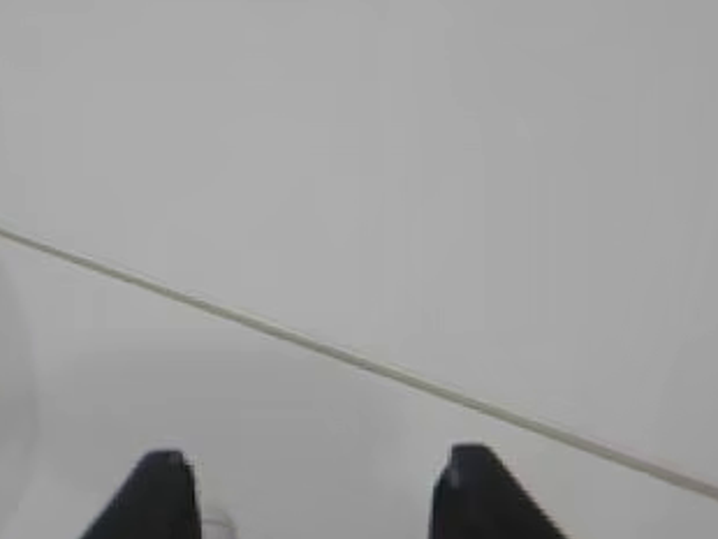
Depth of the spot at pixel (510, 160) from the viewer? -> 38.4 cm
Depth of the spot at pixel (705, 521) from the viewer? -> 29.4 cm
Depth of the spot at pixel (605, 179) from the viewer? -> 37.9 cm
Depth of the spot at pixel (42, 322) from the viewer? -> 33.0 cm
Depth of the spot at pixel (177, 419) from the viewer? -> 31.0 cm
Depth of the spot at pixel (450, 47) from the viewer? -> 42.4 cm
Distance, the spot at pixel (450, 47) to the spot at pixel (177, 419)? -> 18.9 cm
